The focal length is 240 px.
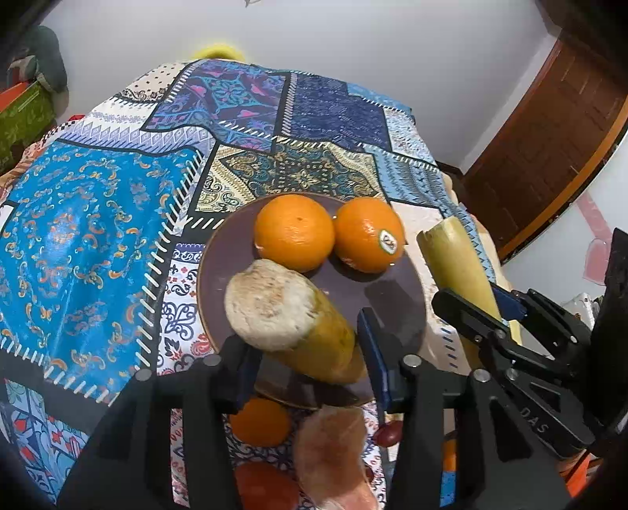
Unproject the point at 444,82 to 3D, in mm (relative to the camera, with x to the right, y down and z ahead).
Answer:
(836, -1096, 1097)

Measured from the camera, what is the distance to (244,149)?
27.9 centimetres

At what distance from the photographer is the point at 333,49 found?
88.2 centimetres

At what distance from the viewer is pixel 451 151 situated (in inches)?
66.22

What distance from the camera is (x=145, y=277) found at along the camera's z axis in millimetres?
149

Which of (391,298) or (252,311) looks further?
(391,298)

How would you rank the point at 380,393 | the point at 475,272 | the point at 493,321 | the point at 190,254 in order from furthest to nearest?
the point at 190,254 > the point at 475,272 > the point at 493,321 > the point at 380,393

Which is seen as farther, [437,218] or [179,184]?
[437,218]

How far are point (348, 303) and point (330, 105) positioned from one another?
14.85 inches

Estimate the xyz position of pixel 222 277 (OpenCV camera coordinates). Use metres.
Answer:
(-0.068, 0.018, 0.169)

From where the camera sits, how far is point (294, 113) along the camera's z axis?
0.364 metres

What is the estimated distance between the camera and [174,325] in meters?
0.143

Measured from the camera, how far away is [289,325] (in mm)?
75

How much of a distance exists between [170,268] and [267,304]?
0.425 feet

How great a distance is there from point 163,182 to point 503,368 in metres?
0.291

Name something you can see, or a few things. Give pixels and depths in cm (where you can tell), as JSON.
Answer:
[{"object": "blue patchwork cloth", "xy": [98, 235]}, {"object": "small dark red fruit", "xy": [387, 434], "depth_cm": 13.4}, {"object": "wooden door", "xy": [550, 130]}, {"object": "dark purple plate", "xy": [220, 251], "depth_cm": 17.7}]

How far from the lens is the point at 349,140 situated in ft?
1.199

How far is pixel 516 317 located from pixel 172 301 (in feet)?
0.809
